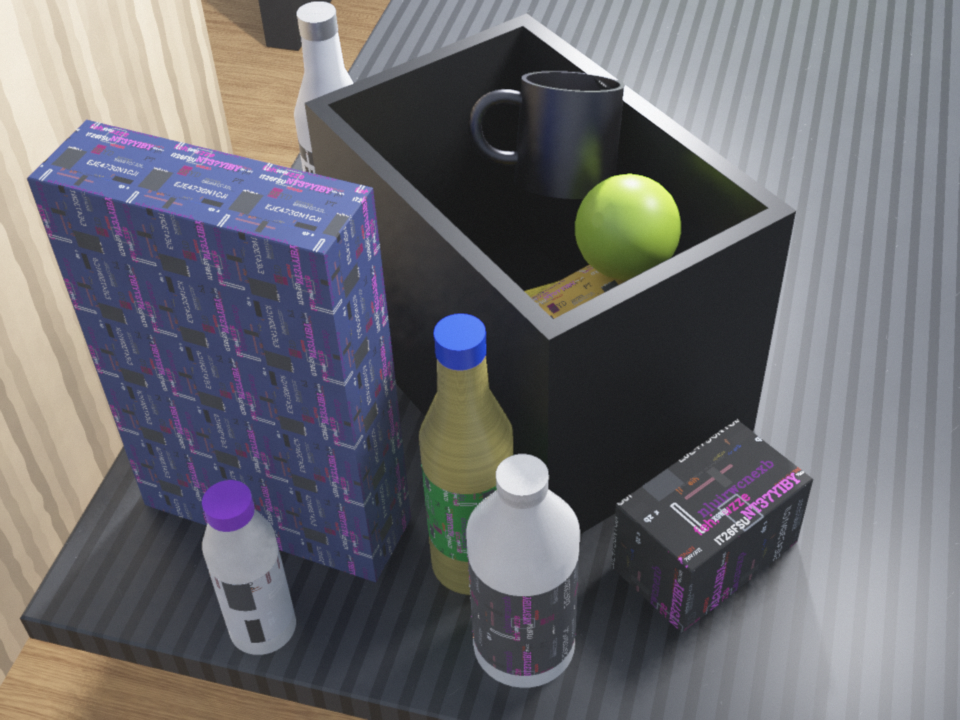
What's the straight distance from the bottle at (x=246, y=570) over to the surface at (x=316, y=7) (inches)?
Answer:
18.0 in
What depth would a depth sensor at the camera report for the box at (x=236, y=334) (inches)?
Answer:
Close to 30.0 in.
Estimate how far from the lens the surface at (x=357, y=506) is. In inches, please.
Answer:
Its depth is about 33.2 in.
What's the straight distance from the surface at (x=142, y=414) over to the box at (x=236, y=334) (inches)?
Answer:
~5.7 in
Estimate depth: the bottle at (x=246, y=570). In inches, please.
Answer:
Close to 31.4 in.
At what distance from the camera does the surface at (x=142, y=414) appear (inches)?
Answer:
Approximately 34.2 in.
